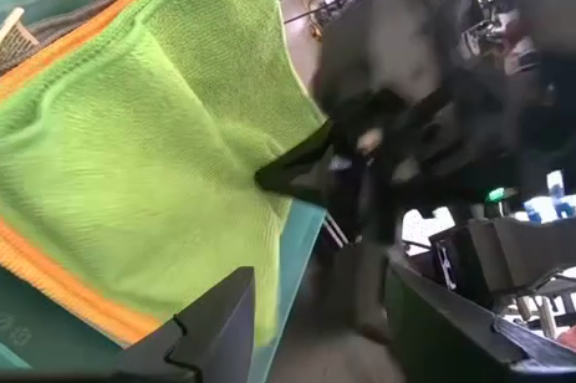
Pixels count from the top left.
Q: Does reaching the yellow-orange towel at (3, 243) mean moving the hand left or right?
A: left
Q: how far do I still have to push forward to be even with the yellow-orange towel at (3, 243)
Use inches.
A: roughly 1 in
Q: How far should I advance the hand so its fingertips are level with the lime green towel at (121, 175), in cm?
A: roughly 7 cm
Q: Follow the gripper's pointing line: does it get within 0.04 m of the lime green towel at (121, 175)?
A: no
